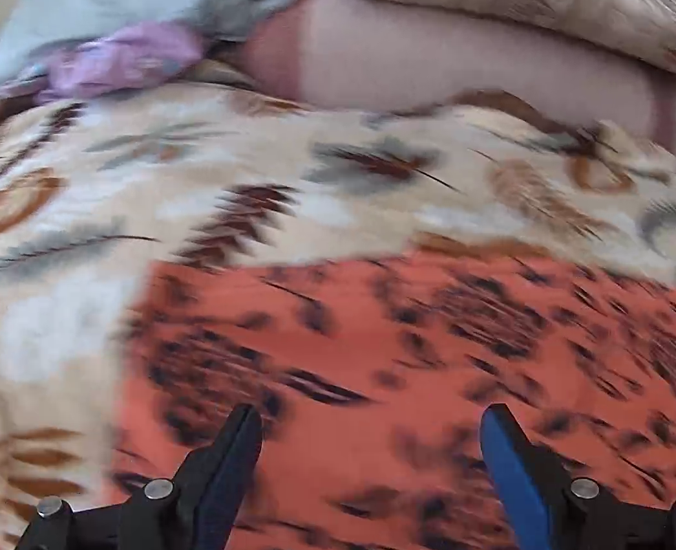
Query: Need the camera-distance difference: the point at (595, 94) minus the point at (509, 282).
Result: The point at (595, 94) is 24.9 centimetres farther back.
Query: I want to know how far the point at (200, 74) is from the point at (509, 282).
Result: My estimate is 48.9 centimetres.
Query: Give an estimate of the distance between the point at (595, 94) and the point at (329, 114).
Result: Around 44.5 centimetres.
